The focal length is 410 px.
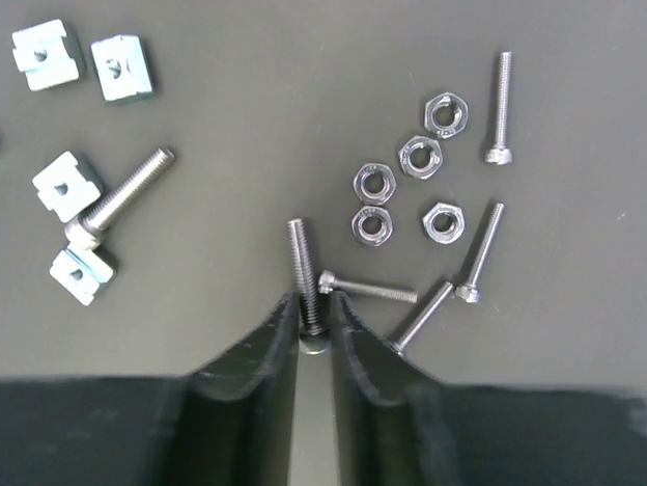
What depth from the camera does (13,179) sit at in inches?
6.10

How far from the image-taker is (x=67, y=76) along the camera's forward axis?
140mm

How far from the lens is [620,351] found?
5.63 inches

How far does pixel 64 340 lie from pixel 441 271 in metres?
0.154

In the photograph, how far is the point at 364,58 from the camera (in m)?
0.134

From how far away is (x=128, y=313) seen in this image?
16.1 centimetres

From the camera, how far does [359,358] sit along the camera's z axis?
86 millimetres

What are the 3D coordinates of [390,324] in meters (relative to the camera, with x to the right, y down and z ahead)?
(0.025, 0.030, 0.150)

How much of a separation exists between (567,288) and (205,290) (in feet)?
0.431

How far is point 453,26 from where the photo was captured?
12.9cm

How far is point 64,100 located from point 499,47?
152 mm

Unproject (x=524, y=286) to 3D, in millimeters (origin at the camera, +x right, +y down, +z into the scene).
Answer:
(71, 15, 142)

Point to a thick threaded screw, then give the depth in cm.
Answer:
[302,264], 14.6 cm

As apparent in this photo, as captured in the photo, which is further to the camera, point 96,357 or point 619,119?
point 96,357

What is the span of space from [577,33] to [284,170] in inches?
4.04

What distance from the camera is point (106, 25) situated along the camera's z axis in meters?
0.140

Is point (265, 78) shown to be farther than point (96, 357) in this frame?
No
